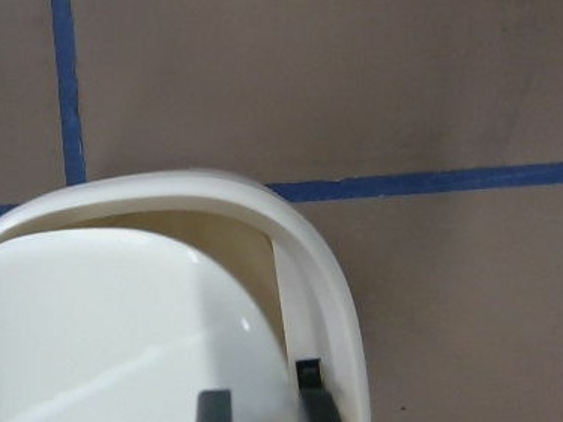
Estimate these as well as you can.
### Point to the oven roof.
not in this picture

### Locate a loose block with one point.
no loose block in this image

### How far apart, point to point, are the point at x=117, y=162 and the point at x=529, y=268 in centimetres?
20.2 centimetres

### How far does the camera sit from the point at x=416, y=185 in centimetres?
33.5 centimetres

